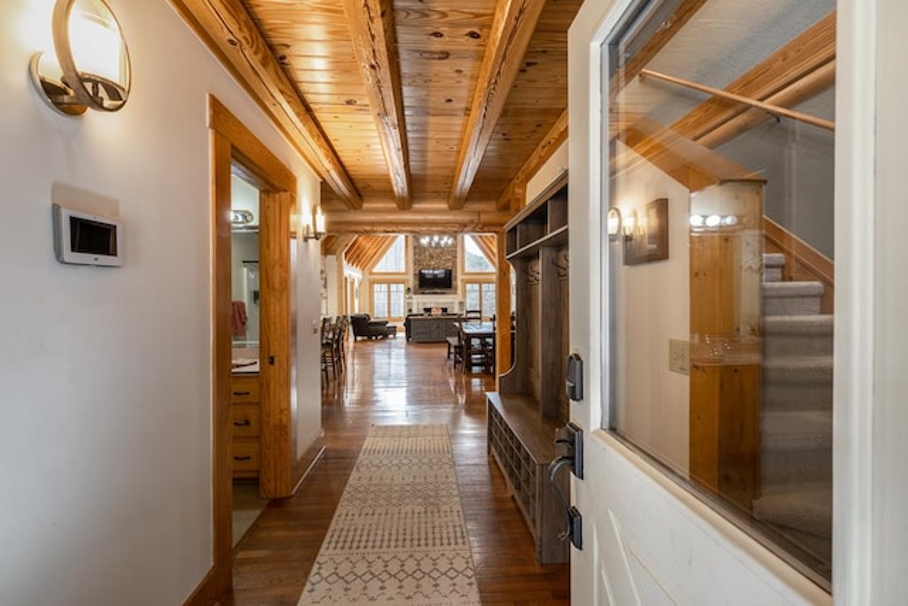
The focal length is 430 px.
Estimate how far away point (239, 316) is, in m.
3.83
